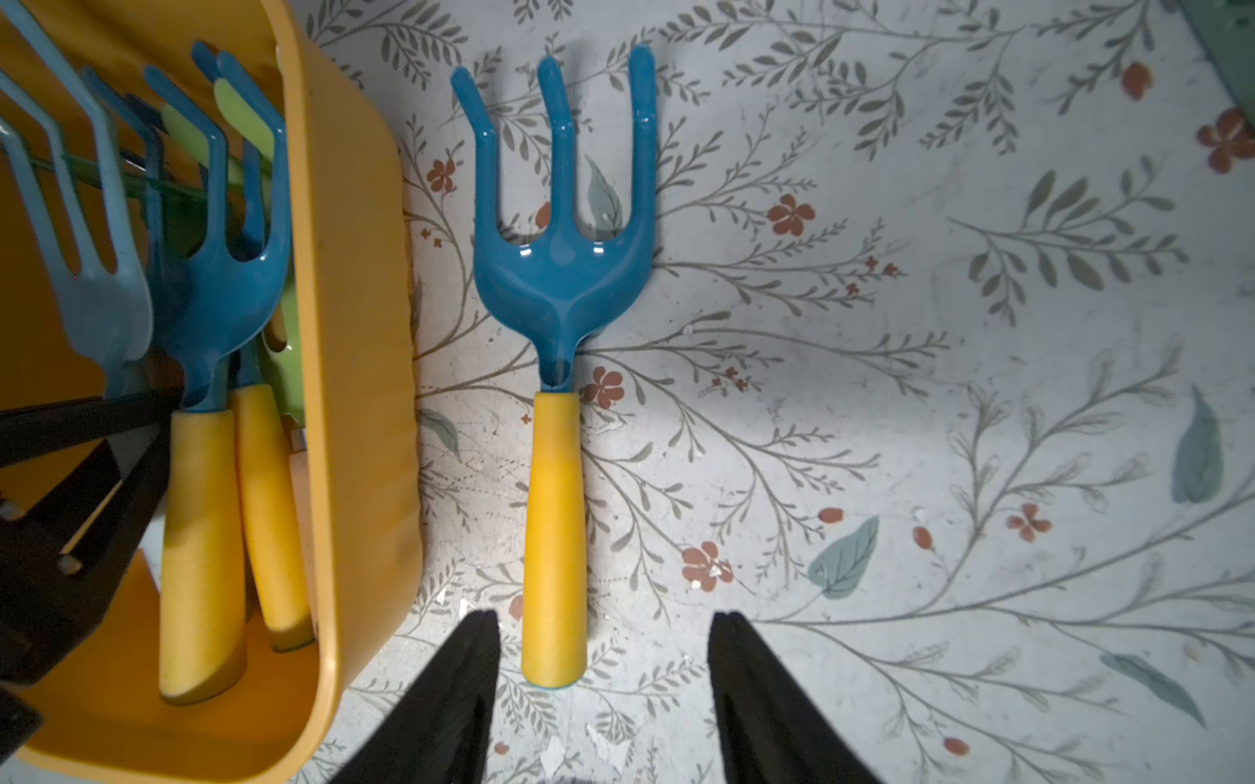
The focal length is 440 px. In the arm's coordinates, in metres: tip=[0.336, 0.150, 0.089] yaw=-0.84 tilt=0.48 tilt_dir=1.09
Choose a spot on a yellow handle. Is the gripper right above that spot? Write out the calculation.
Yellow handle: at (555, 556)
Spot straight below the gripper: (650, 518)
Offset right in the picture ≈ -0.033 m
Offset up in the picture ≈ -0.010 m
Picture right, in the arm's axes = (cos(yaw), sin(yaw)) = (cos(-0.84), sin(-0.84)) = (0.667, -0.745)
Picture up, in the arm's axes = (-sin(yaw), cos(yaw)) = (0.745, 0.667)
Move = offset right × picture right + offset up × picture up = -0.033 × (0.667, -0.745) + (-0.010) × (0.745, 0.667) = (-0.029, 0.018) m
New position = tip + move = (0.336, 0.150) + (-0.029, 0.018) = (0.307, 0.168) m
Distance to move = √((-0.029)² + 0.018²) = 0.034 m
Lined up (within 0.02 m)? 0.034 ≥ 0.02, so no
